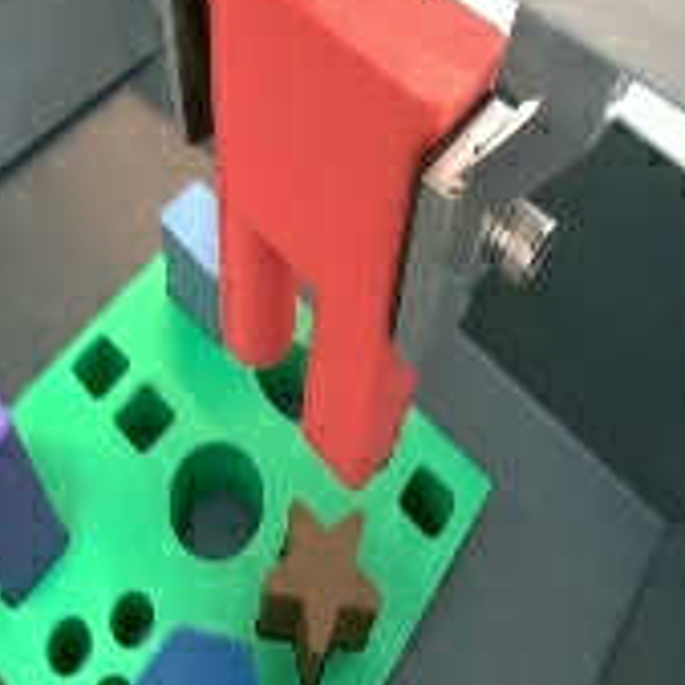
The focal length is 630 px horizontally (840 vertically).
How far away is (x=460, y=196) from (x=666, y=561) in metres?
0.371

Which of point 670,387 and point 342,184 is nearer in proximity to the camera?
point 342,184

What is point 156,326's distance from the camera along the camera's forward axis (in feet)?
1.254

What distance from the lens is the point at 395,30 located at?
0.356 feet

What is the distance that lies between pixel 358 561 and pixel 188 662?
0.141 meters

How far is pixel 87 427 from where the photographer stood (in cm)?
34.8

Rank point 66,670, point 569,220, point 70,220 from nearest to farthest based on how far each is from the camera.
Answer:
point 66,670
point 569,220
point 70,220

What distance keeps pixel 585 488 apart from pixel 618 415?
42mm

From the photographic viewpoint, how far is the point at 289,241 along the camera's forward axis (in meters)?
0.146

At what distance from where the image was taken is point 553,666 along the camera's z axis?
380mm

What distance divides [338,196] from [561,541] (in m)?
0.339

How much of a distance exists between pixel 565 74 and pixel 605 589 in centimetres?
36.9

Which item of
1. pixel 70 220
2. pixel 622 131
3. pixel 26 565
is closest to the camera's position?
pixel 26 565

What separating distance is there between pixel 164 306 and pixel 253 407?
0.078m

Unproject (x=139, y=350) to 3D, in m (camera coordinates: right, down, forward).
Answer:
(-0.123, 0.004, 0.374)

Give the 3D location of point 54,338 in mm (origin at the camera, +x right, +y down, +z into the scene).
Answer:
(-202, -2, 425)

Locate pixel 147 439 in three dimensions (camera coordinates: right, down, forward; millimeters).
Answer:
(-124, 46, 392)

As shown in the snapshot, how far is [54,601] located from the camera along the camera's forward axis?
0.307m

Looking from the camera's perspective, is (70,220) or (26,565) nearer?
(26,565)

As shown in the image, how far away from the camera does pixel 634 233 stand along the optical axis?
0.375 metres

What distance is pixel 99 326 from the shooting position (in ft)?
1.237

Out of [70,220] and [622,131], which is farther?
[70,220]

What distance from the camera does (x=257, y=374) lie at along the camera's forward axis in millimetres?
411
